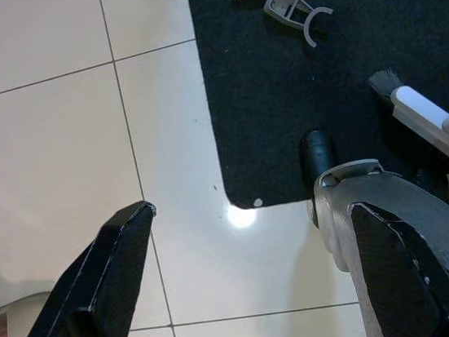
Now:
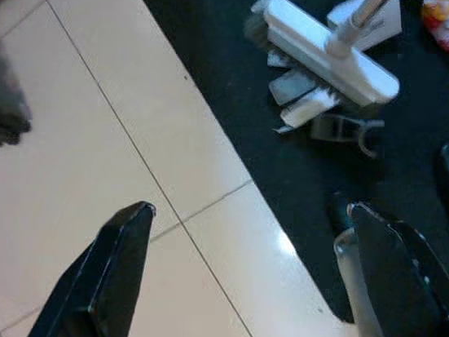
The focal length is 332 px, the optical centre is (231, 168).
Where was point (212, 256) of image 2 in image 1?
[132, 104]
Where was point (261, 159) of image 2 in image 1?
[210, 20]
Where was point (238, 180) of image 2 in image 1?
[182, 35]
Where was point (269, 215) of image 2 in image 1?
[200, 78]
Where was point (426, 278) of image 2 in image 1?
on the gripper
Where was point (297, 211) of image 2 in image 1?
[227, 82]
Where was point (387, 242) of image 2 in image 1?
on the gripper
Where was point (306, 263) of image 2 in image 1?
[219, 137]
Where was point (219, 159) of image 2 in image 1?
[170, 8]
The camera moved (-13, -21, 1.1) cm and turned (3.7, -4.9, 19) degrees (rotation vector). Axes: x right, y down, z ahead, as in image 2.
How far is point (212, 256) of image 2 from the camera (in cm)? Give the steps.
Same point in image 1: (132, 104)
Lens distortion: small
With the camera's turn undone = (132, 104) rotated by (-3.7, 4.9, -19) degrees = (151, 157)
Shift in y = 157 − 256 = -99 px
Pixels from centre = 157 − 168 = -11 px
Depth = (focal length × move down − pixels from centre × move ahead) ÷ shift = (332 × (-21) − (-11) × 1.1) ÷ (-99) = (-6972 − (-12.1)) ÷ (-99) = -6959.9 ÷ (-99) = 70.3 cm
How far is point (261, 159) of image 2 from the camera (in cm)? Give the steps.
Same point in image 1: (210, 20)
Lens distortion: small
With the camera's turn undone = (210, 20) rotated by (-3.7, 4.9, -19) degrees = (196, 55)
Shift in y = 55 − 159 = -104 px
Pixels from centre = 55 − 168 = -113 px
Depth = (focal length × move down − pixels from centre × move ahead) ÷ shift = (332 × (-21) − (-113) × 1.1) ÷ (-104) = (-6972 − (-124.3)) ÷ (-104) = -6847.7 ÷ (-104) = 65.8 cm
